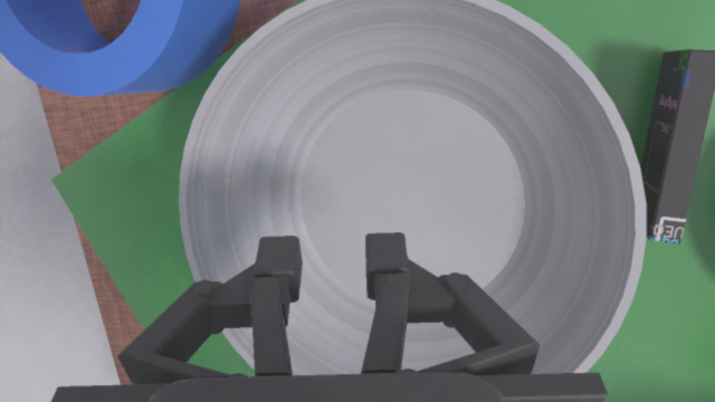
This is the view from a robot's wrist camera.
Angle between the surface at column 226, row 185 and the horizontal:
53 deg
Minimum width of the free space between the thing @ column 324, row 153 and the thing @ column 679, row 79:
13 millimetres
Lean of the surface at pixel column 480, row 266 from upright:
90 deg
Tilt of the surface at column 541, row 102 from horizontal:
50 deg
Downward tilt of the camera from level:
70 deg
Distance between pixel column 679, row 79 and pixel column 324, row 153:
148 millimetres
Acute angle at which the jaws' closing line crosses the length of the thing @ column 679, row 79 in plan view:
84 deg
